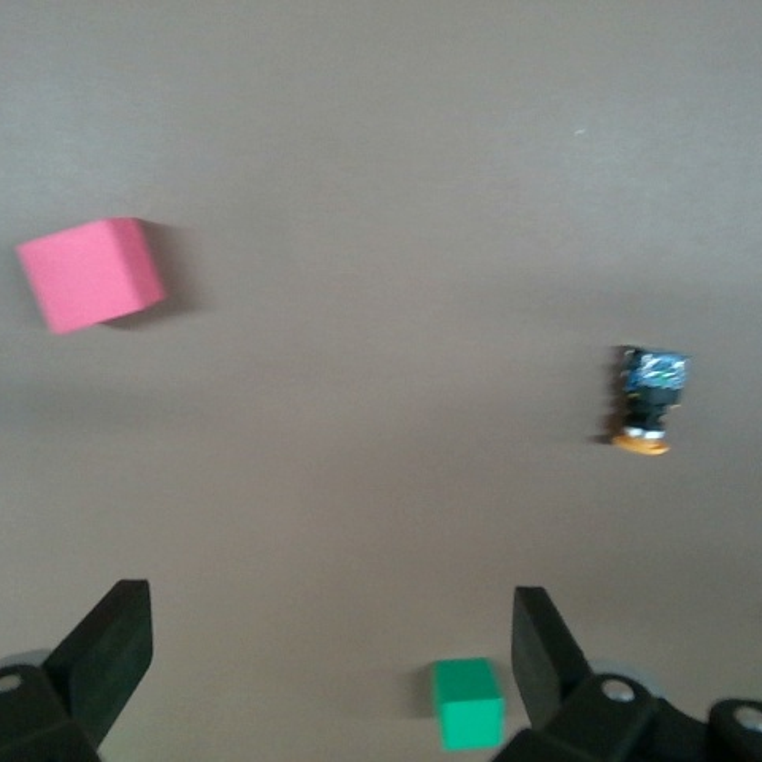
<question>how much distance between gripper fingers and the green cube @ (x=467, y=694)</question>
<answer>roughly 405 mm</answer>
